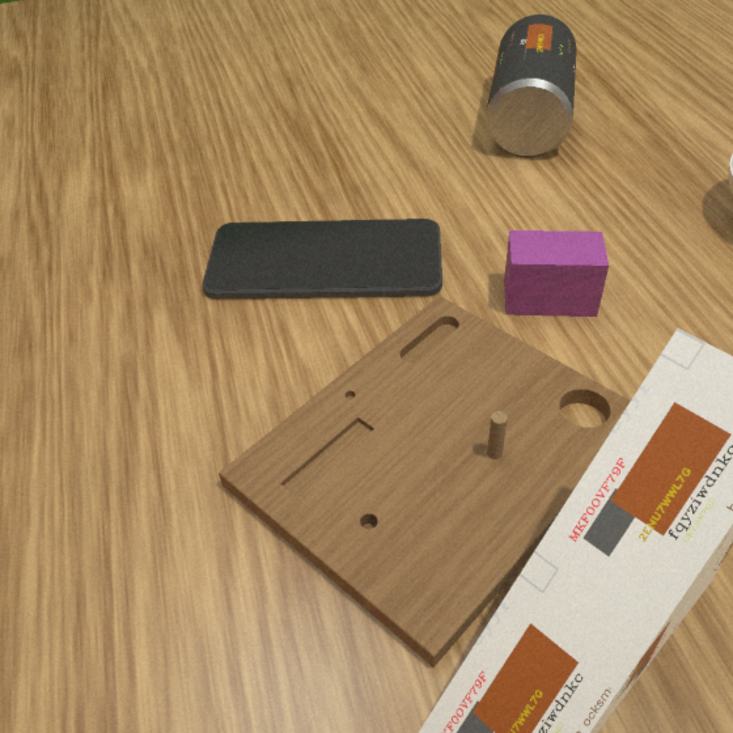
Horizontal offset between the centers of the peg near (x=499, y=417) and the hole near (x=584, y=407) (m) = 0.06
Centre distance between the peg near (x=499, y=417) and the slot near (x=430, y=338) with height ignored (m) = 0.09
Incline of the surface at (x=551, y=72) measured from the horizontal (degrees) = 23
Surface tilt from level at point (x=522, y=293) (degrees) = 90
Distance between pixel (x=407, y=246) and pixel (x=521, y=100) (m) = 0.15
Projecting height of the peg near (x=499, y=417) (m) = 0.03
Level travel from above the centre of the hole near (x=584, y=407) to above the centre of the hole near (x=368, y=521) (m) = 0.14
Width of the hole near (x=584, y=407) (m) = 0.03
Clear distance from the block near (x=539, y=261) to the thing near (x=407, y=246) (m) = 0.04
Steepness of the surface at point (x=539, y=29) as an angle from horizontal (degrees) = 1
